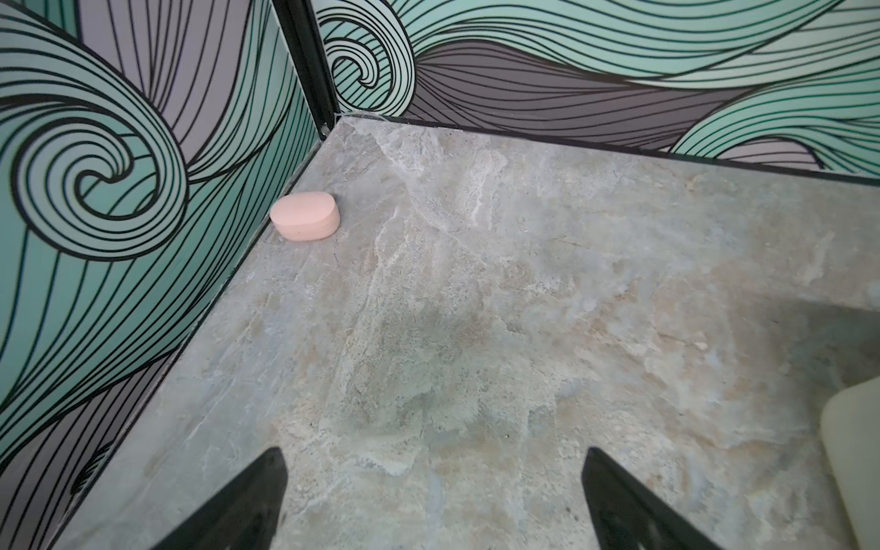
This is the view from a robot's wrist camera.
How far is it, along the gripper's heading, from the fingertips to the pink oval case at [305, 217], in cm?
~21.2 cm.
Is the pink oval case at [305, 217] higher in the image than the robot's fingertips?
Yes.
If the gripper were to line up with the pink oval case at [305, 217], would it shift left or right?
Left.
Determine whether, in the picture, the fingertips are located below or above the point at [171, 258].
Below.
